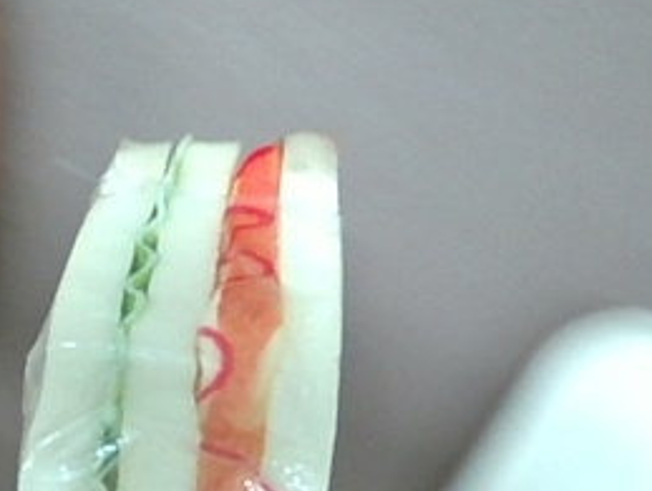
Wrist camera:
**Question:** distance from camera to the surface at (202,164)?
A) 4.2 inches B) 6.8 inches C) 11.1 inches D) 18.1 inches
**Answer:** B

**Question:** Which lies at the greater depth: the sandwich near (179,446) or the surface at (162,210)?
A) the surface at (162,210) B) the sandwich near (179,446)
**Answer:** A

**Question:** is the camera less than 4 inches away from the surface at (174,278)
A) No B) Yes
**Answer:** A

